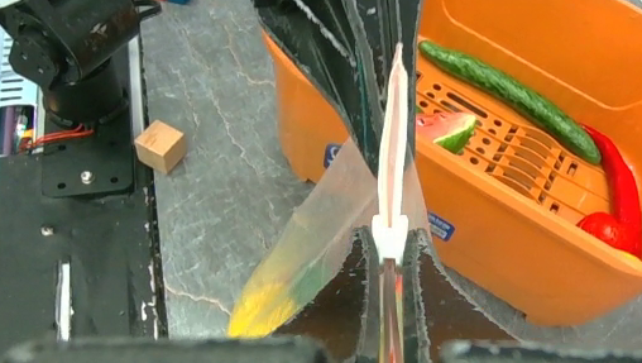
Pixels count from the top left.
Query: distance from camera to the spot at 623,329?
1: 469 millimeters
2: 946 millimeters
3: 1909 millimeters
Result: 1
Query: Figure out whether the spot at 571,267 or the spot at 590,326 is nearer the camera.
1: the spot at 590,326
2: the spot at 571,267
Result: 2
Query: I want to know how far the spot at 154,9 is from the camera.
1: 523 millimeters
2: 1677 millimeters
3: 936 millimeters
4: 292 millimeters
Result: 1
Query: What's the range from the camera to the spot at 583,61?
1: 747 millimeters
2: 524 millimeters
3: 367 millimeters
Result: 2
